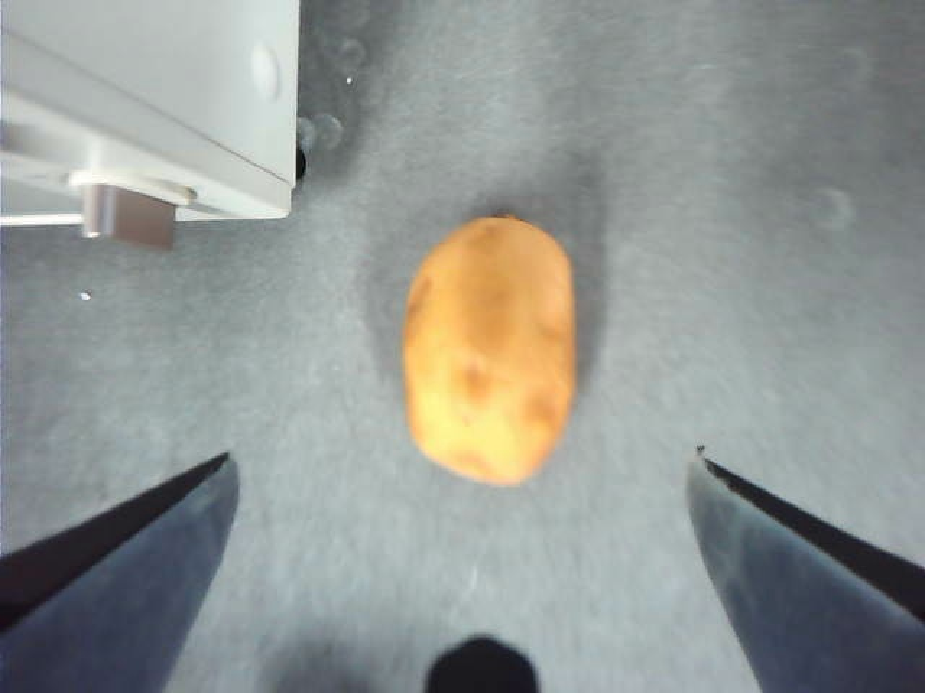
At its longest, the orange-brown potato seen at 490,348 measures roughly 9.4 cm.
The scene depth at the orange-brown potato seen at 490,348 is 21.8 cm.
As the crow flies, the orange-brown potato seen at 490,348 to the cream TOSHIBA oven seen at 146,101 is 12.1 cm.
